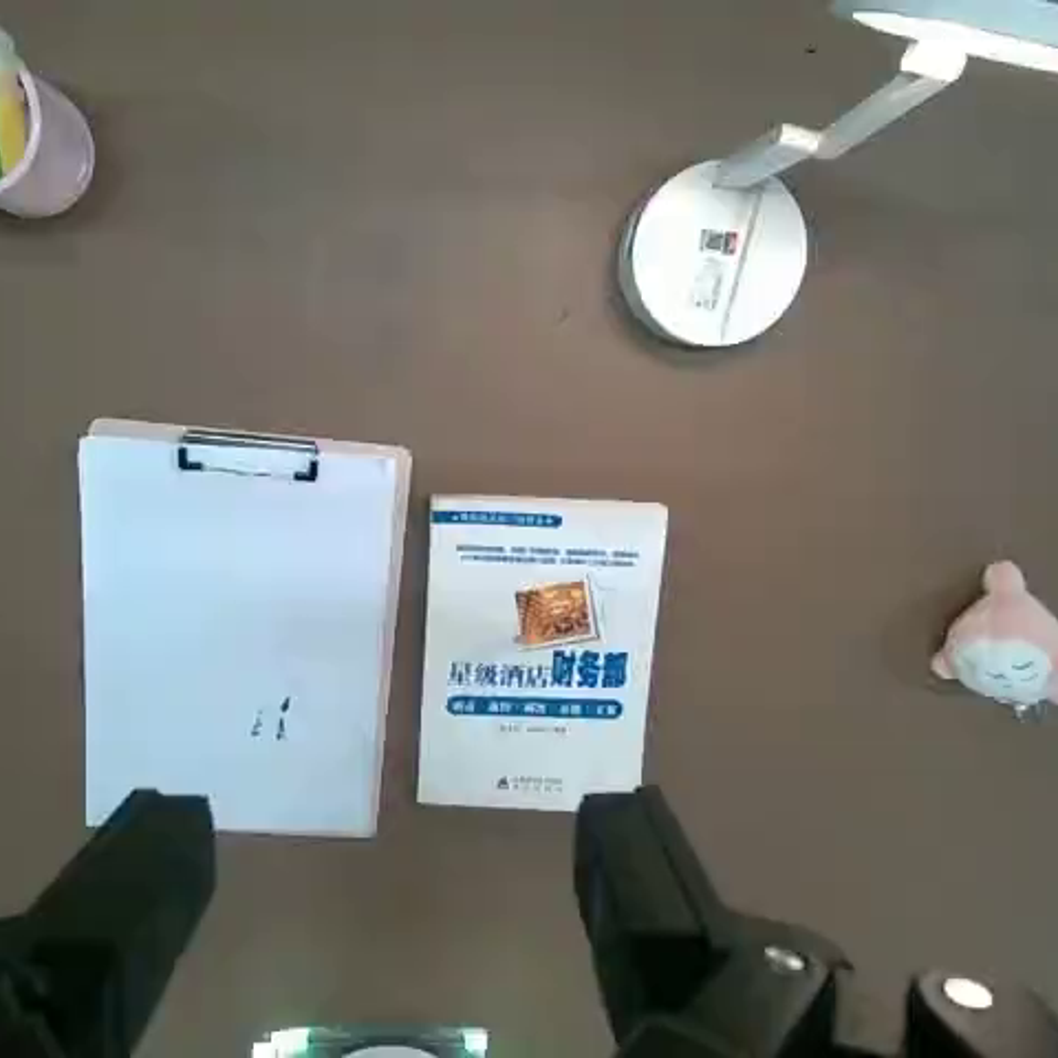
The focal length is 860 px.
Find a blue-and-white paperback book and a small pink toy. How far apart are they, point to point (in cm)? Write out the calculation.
Blue-and-white paperback book: at (543, 585), depth ≈ 61.8 cm
Small pink toy: at (1008, 649), depth ≈ 60.1 cm
Difference in the image plane ≈ 33.2 cm
Depth difference = 61.8 - 60.1 = 1.7 cm
Distance = sqrt(difference in the image plane^2 + depth difference^2) = sqrt(33.2^2 + 1.7^2) = 33.2 cm
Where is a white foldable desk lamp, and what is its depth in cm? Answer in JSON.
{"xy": [715, 252], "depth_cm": 55.5}
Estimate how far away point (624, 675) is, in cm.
63.8
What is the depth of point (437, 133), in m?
0.555
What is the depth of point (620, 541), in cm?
61.1
